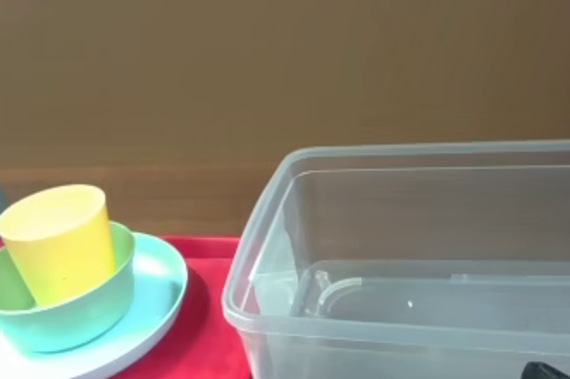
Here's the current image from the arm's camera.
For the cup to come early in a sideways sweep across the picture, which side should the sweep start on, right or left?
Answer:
Left.
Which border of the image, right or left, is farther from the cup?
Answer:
Right.
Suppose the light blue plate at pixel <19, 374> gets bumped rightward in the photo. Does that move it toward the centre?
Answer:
Yes.
